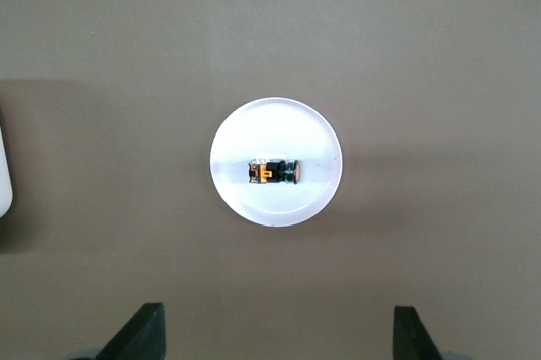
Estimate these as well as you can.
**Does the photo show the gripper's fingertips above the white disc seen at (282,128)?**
No.

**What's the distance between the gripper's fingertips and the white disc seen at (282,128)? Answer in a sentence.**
The white disc seen at (282,128) sits 0.411 meters from the gripper's fingertips.

